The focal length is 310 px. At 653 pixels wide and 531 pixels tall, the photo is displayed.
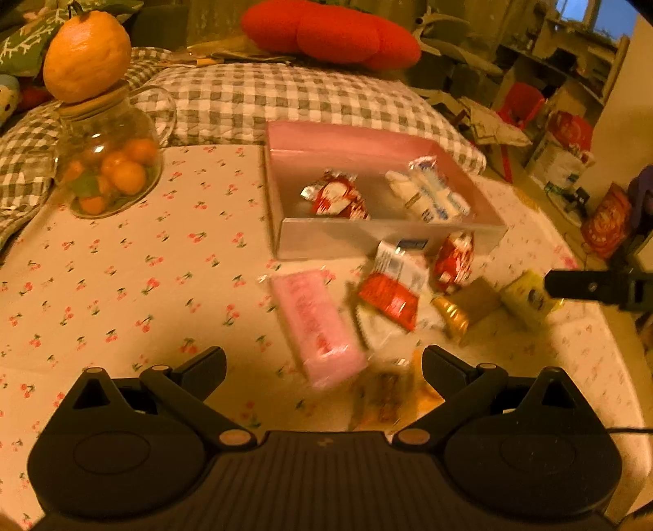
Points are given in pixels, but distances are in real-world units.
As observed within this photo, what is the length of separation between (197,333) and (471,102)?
1.512m

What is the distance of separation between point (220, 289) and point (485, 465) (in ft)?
0.744

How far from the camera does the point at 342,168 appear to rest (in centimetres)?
37.5

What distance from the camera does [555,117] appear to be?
1179 millimetres

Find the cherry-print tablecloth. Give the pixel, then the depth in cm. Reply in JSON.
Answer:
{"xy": [123, 266], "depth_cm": 23.2}

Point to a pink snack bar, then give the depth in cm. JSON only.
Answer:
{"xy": [316, 327], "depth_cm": 20.1}

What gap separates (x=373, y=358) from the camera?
0.724 feet

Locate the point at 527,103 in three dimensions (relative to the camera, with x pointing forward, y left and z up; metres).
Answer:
(1.021, -0.966, 0.827)

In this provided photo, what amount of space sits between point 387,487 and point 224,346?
0.185 metres

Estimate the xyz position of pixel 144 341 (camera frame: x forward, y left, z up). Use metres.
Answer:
(0.197, 0.135, -0.048)

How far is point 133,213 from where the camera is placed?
273mm

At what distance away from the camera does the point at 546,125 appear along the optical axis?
49.86 inches

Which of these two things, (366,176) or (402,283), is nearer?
(402,283)

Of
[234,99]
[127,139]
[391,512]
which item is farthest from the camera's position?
[234,99]

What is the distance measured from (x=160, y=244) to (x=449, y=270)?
266mm

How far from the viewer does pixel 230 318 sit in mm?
224

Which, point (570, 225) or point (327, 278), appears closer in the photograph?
point (327, 278)

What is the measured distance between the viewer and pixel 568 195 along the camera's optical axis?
128.6 centimetres

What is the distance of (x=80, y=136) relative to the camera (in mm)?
203
